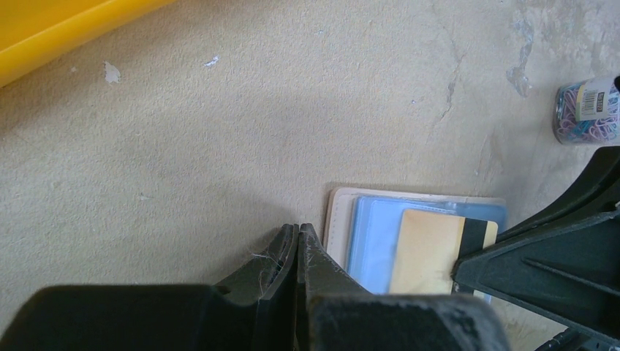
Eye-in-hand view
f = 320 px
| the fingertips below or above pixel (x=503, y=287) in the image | Above. |
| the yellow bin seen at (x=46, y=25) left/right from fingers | Left by 2.3 inches. |
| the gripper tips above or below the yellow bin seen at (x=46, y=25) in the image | Below. |
